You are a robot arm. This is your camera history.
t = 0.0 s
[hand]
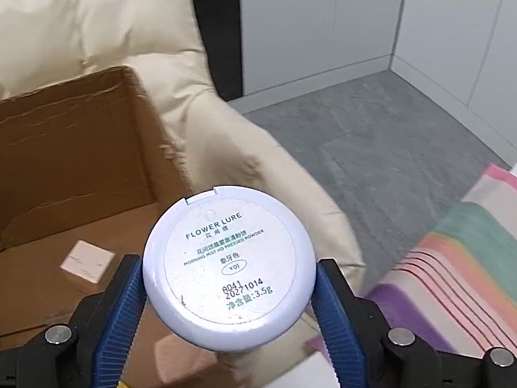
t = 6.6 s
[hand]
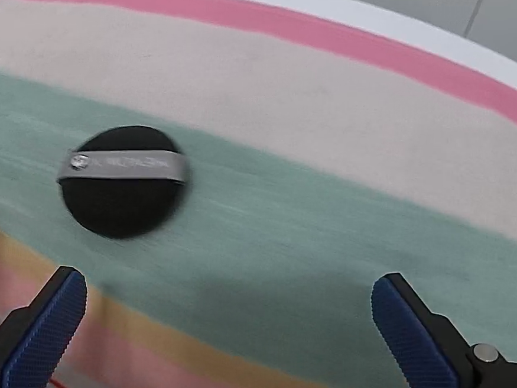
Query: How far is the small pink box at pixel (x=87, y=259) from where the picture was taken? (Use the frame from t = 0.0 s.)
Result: 377 millimetres
